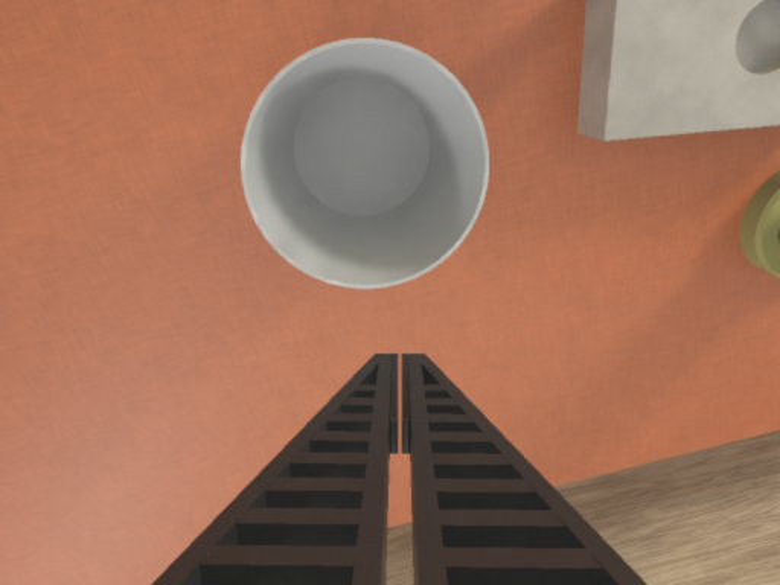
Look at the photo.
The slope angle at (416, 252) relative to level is 79 deg.
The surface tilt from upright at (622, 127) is 90 deg.
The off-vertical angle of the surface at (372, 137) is 90 deg.
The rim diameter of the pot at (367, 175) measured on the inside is 12.7 cm.
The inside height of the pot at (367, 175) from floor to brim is 8.3 cm.
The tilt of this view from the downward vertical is 24 deg.
